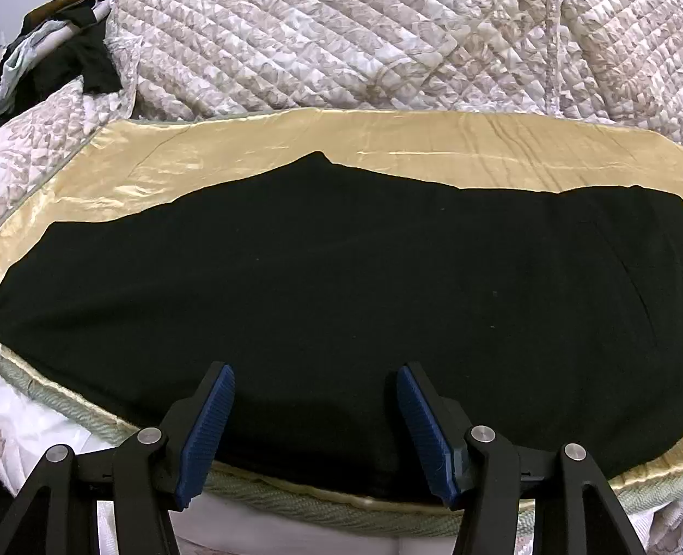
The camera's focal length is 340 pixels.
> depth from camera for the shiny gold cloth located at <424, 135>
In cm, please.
33.9
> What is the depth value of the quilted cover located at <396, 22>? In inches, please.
15.1
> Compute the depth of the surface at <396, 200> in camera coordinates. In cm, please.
21.1
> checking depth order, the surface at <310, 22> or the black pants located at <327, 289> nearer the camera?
black pants located at <327, 289>
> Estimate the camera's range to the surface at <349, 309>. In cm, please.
14.4
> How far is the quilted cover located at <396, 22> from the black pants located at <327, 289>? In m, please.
0.454
